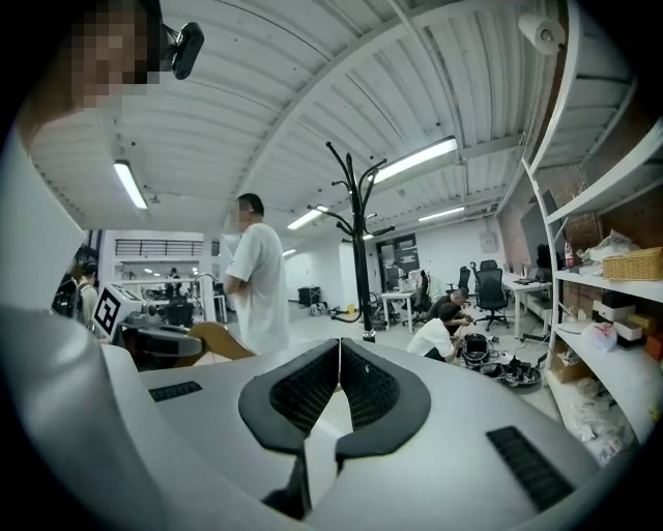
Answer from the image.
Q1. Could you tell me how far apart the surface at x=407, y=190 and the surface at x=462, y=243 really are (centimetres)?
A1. Roughly 272.7 cm

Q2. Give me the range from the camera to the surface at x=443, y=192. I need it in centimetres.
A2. Roughly 306.2 cm

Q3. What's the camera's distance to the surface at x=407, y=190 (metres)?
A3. Roughly 3.016 m

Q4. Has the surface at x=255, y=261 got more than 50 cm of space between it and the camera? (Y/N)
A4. Y

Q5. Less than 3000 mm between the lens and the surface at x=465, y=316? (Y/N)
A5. Y

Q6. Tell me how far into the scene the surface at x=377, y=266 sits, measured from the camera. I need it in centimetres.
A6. Roughly 503.8 cm

